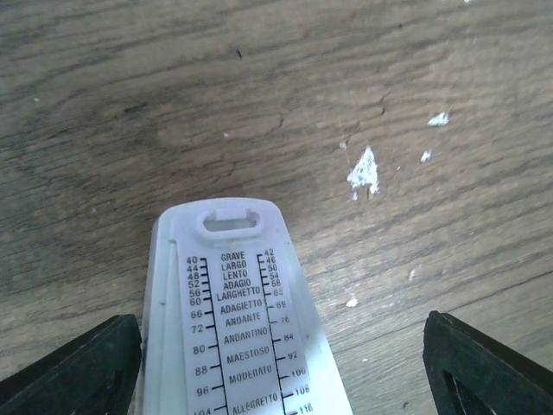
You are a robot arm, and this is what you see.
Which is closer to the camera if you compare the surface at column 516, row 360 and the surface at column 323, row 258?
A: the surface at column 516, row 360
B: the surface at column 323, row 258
A
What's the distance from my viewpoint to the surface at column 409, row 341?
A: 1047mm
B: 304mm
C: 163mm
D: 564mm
C
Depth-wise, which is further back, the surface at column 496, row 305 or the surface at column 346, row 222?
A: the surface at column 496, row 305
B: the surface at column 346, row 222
A
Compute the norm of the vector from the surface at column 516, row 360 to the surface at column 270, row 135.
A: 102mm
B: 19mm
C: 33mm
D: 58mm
A
